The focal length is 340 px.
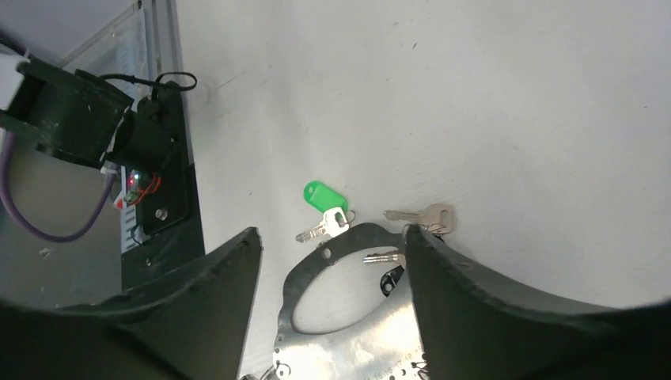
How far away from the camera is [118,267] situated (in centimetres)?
40.3

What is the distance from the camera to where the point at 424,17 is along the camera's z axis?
12.54 inches

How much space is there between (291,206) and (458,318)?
250 millimetres

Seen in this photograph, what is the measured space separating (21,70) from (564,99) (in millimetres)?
440

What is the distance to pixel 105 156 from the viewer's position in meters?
0.34

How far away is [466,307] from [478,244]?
0.603ft

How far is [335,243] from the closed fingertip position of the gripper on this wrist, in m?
0.15

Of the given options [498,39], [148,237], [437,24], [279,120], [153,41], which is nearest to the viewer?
[498,39]

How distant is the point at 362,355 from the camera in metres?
0.26

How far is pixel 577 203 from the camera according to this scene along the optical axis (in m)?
0.23

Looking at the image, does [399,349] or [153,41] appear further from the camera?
[153,41]

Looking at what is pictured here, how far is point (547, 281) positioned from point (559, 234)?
33 mm

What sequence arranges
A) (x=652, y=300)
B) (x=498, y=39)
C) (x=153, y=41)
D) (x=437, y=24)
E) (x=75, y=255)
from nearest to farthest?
(x=652, y=300) → (x=498, y=39) → (x=437, y=24) → (x=75, y=255) → (x=153, y=41)

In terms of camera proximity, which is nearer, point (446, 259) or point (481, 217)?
point (446, 259)

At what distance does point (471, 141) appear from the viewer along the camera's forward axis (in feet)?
0.89

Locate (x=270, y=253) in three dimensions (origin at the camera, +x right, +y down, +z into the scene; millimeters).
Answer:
(-62, 57, 320)

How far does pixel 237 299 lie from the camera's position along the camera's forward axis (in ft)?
0.37

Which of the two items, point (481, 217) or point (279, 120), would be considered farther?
point (279, 120)

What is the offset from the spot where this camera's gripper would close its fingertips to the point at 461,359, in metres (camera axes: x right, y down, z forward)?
(0.032, 0.023, -0.066)

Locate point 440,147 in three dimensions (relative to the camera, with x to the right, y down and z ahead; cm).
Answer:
(8.5, -3.7, 27.9)

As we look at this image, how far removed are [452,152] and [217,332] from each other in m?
0.23

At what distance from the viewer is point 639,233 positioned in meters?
0.21

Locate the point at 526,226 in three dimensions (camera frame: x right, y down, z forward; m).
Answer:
(0.134, 0.024, 0.239)

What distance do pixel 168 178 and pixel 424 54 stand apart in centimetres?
31.1

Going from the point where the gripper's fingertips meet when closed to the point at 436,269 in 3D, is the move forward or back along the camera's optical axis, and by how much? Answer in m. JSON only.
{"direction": "back", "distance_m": 0.046}

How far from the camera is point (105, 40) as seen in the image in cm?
55.9

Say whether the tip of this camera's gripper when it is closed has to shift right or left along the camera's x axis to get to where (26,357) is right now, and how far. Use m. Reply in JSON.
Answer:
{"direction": "left", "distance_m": 0.036}
